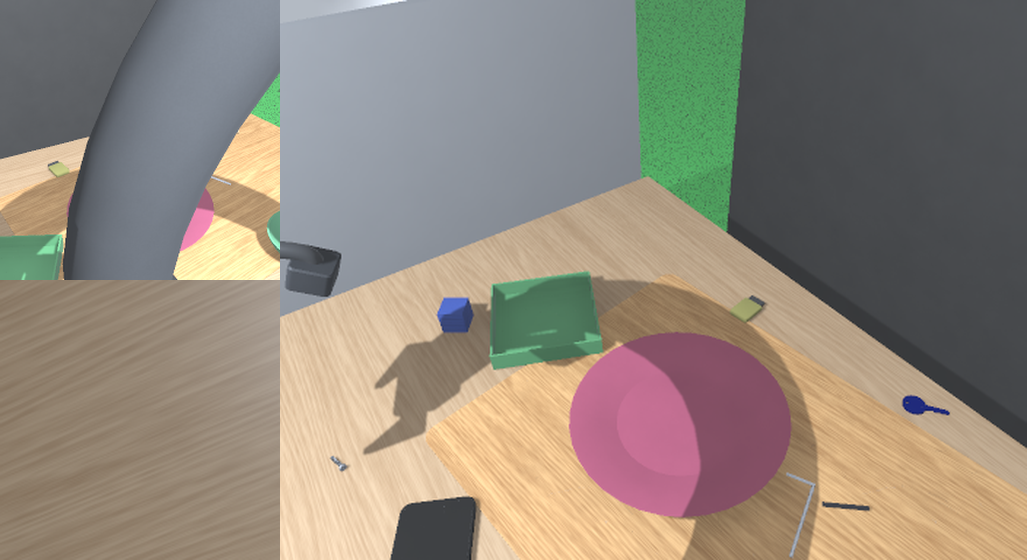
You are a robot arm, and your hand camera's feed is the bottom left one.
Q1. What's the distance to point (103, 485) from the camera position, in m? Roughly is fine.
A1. 0.32 m, roughly.

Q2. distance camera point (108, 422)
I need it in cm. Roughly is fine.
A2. 30 cm or so.

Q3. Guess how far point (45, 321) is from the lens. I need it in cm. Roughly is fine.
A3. I'd say 27 cm.

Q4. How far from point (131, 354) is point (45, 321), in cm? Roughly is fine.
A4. Roughly 4 cm.

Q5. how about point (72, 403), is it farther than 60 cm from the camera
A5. No.

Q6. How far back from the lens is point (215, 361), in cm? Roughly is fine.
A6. The camera is 28 cm from point (215, 361).

